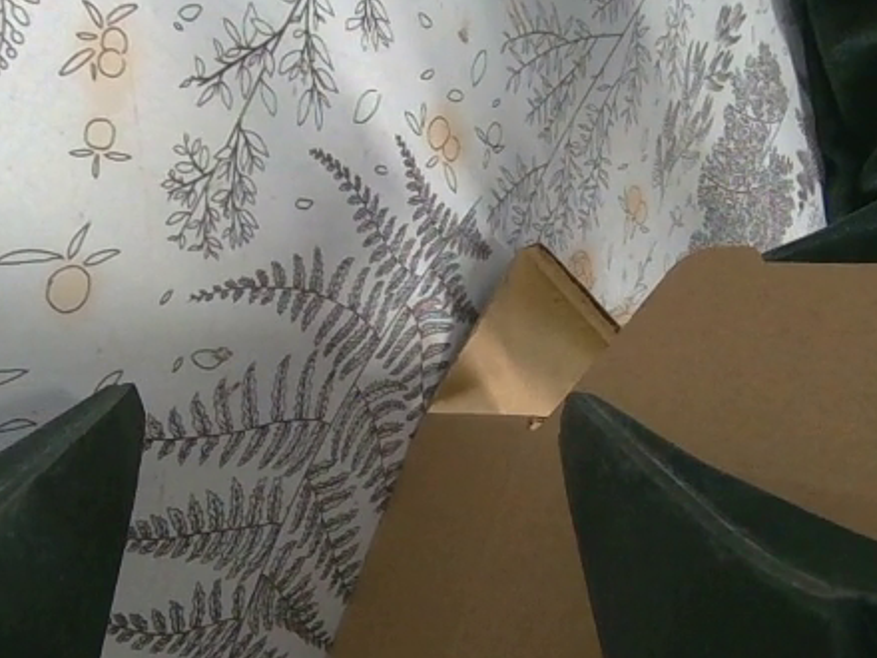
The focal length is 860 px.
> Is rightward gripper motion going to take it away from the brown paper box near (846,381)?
nope
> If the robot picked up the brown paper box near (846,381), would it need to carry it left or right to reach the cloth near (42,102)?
left
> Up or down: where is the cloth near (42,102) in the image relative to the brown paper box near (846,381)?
up
